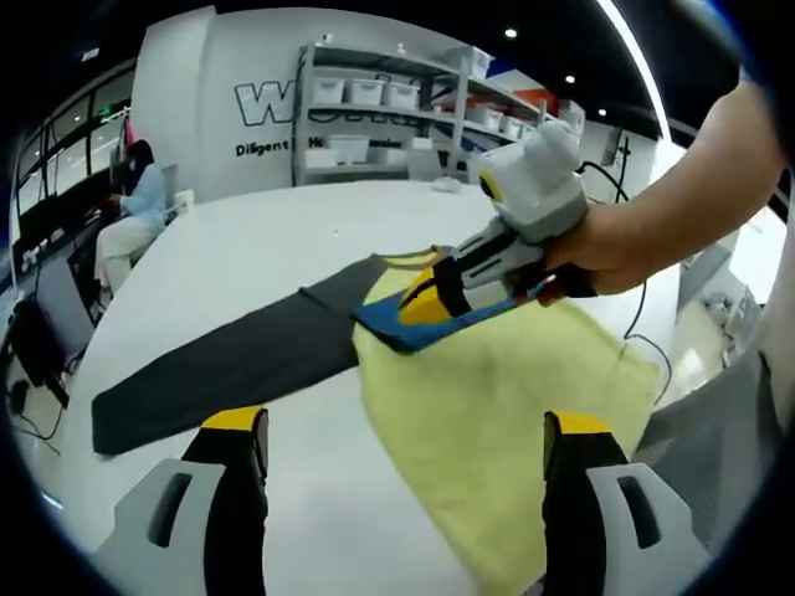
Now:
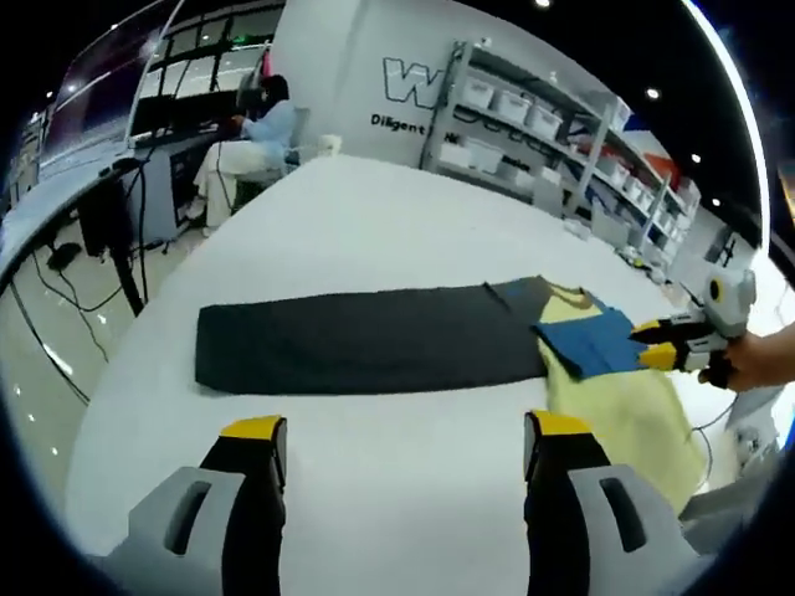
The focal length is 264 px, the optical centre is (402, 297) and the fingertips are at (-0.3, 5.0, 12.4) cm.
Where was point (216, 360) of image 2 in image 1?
[108, 432]
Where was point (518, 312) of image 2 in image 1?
[336, 304]
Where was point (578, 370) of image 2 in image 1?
[401, 343]
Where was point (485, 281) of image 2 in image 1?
[303, 286]
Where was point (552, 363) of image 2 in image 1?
[363, 348]
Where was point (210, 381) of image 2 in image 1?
[108, 450]
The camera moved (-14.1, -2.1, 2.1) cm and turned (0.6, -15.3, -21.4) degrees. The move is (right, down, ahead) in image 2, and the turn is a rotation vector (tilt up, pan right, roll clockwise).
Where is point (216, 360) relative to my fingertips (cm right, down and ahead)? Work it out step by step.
Match in image 1: (108, 432)
Lens distortion: too large to triangulate
Depth by eye ≈ 15.1 cm
Right of the camera ≈ -13.3 cm
Down from the camera ≈ 4.6 cm
From the fingertips = (right, down, depth) - fingertips = (-13.3, 4.6, 15.1) - (-0.3, 5.0, 12.4) = (-13.0, -0.4, 2.7) cm
If I closed now, would that point be between the fingertips? no
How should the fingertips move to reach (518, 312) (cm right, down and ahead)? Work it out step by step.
Match in image 1: (336, 304)
Lens distortion: too large to triangulate
Depth by eye ≈ 30.7 cm
Right of the camera ≈ 14.5 cm
Down from the camera ≈ 1.9 cm
From the fingertips = (right, down, depth) - fingertips = (14.5, 1.9, 30.7) - (-0.3, 5.0, 12.4) = (14.8, -3.1, 18.3) cm
If I closed now, would that point be between the fingertips? no
